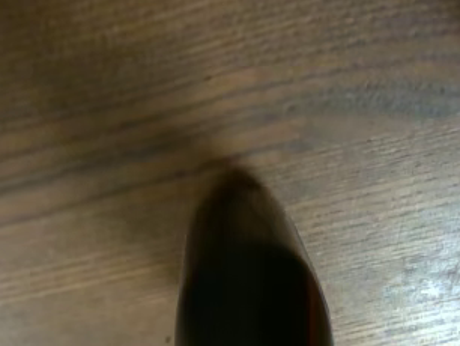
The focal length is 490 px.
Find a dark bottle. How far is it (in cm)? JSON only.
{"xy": [254, 337], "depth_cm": 8.5}
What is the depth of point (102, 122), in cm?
14.7
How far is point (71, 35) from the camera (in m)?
0.14
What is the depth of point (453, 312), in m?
0.17
